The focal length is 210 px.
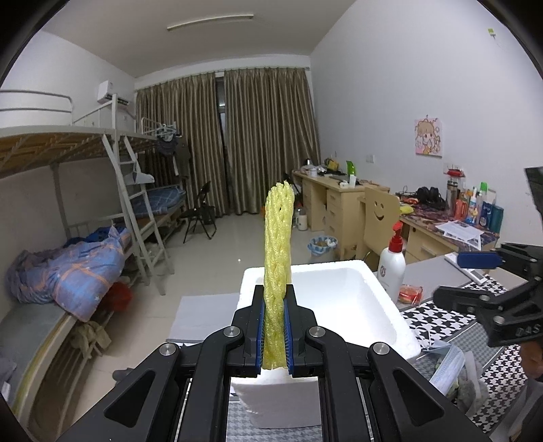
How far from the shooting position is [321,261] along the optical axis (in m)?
1.843

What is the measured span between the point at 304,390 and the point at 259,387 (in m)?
0.038

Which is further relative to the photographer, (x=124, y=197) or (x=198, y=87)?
(x=198, y=87)

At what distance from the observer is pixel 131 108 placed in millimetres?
2647

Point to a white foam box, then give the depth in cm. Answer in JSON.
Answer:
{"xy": [384, 306], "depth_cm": 19.8}

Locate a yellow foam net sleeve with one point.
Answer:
(277,258)

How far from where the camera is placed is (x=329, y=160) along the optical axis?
9.475 feet

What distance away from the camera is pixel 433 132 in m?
1.084

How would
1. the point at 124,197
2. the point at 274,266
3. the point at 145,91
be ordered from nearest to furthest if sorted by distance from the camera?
1. the point at 274,266
2. the point at 124,197
3. the point at 145,91

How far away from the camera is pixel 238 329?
0.259ft

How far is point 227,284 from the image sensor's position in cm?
182.0

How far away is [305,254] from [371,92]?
197.0cm

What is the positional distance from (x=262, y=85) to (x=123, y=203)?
10.073 feet

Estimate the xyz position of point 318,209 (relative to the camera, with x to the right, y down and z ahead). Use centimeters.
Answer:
(58.6, -35.7, 267.8)

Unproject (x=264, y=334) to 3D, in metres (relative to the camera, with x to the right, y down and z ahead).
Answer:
(-0.004, 0.051, 0.101)

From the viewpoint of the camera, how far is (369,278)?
24.9 cm

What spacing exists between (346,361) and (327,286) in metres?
0.235

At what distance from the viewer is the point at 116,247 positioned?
3.679ft
